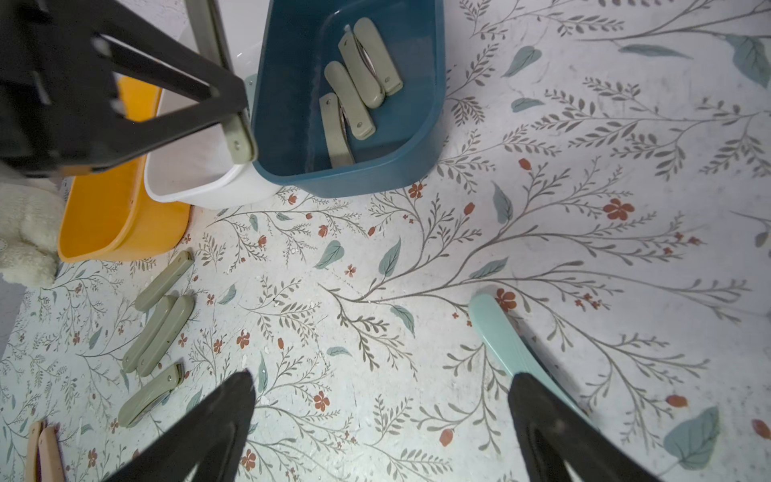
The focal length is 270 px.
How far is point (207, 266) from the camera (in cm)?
32.0
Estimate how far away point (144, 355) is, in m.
0.314
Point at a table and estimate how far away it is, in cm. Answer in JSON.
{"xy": [542, 188], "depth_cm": 19.7}
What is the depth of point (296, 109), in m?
0.280
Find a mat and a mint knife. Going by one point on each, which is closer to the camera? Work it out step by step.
Mat: pixel (459, 259), depth ≈ 20.8 cm
Mint knife: pixel (500, 333), depth ≈ 17.9 cm
Comparison: 17.9 < 20.8
Closer: mint knife
